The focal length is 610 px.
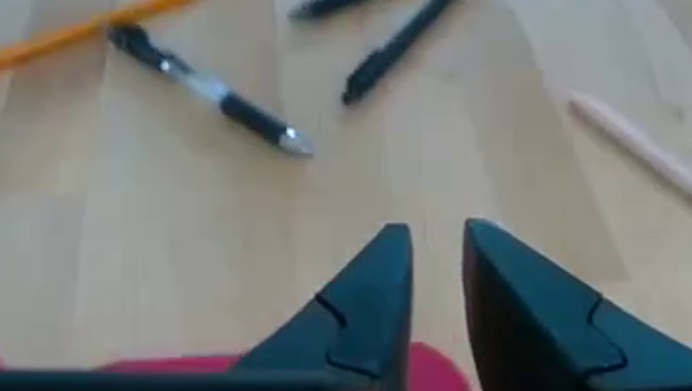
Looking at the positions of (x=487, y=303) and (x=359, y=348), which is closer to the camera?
(x=359, y=348)

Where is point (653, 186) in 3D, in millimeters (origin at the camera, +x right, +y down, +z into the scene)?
(149, -5, 291)

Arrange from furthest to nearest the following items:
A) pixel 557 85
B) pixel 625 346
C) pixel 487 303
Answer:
pixel 557 85 → pixel 487 303 → pixel 625 346

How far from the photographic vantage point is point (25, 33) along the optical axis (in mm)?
336

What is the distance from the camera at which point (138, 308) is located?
0.262 meters

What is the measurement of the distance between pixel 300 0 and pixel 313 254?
161 mm

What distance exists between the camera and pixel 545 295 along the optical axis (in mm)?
76

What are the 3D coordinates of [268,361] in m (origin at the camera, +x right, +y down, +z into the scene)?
(-0.008, 0.017, 0.063)

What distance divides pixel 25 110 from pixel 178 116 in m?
0.076

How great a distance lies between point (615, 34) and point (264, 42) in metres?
0.201

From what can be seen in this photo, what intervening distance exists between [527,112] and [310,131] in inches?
4.40

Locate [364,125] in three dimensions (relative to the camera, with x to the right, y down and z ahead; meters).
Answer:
(0.010, -0.035, 0.305)

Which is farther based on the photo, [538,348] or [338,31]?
[338,31]

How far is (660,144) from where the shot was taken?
0.300 m

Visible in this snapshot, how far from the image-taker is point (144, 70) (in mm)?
322

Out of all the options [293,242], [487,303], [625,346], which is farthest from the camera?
[293,242]

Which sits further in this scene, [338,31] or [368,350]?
[338,31]

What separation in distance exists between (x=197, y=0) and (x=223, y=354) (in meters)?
0.208

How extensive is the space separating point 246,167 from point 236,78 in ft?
0.182

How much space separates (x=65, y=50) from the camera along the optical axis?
330mm

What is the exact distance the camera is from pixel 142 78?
31.9cm

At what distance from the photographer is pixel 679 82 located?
321 millimetres

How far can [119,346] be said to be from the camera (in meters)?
0.252
